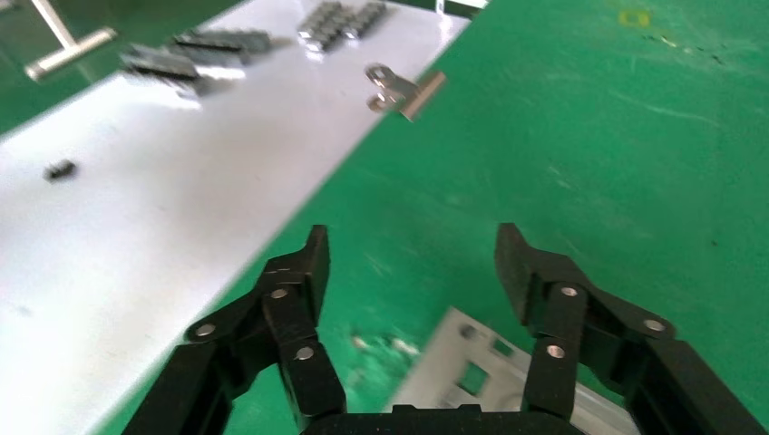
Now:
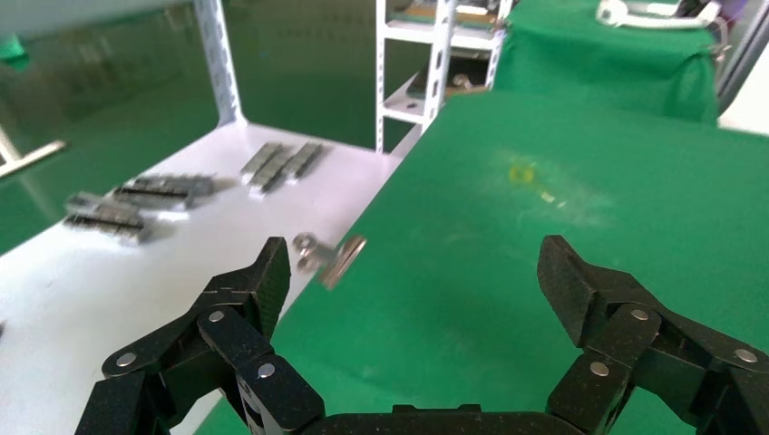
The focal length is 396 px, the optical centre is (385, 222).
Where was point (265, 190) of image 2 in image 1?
[324, 50]
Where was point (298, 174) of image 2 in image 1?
[360, 34]
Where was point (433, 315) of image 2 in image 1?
[531, 151]
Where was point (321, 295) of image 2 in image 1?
[401, 126]
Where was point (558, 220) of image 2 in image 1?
[682, 65]
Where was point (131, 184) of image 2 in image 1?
[186, 37]
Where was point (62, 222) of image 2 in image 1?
[121, 72]
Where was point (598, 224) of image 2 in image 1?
[737, 70]
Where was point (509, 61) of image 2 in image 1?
out of view
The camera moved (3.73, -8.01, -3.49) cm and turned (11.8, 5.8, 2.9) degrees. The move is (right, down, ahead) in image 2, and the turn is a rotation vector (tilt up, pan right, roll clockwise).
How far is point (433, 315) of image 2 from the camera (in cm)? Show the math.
In image 1: (531, 151)
Lens distortion: small
Corrected for the turn = (531, 151) rotated by (-11.8, -5.8, -2.9) degrees = (483, 228)
Parallax in y = 228 - 315 = -87 px
Pixels from centre = 228 - 222 = 6 px
Depth = (focal length * move down - pixels from centre * move ahead) / parallax = (396 * (-8.01) - 6 * (-3.49)) / (-87) = (-3171.96 - (-20.94)) / (-87) = -3151.02 / (-87) = 36.2 cm
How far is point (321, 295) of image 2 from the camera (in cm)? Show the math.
In image 1: (401, 126)
Lens distortion: small
Corrected for the turn = (401, 126) rotated by (-11.8, -5.8, -2.9) degrees = (358, 210)
Parallax in y = 210 - 295 = -85 px
Pixels from centre = 210 - 222 = -12 px
Depth = (focal length * move down - pixels from centre * move ahead) / parallax = (396 * (-8.01) - (-12) * (-3.49)) / (-85) = (-3171.96 - 41.88) / (-85) = -3213.84 / (-85) = 37.8 cm
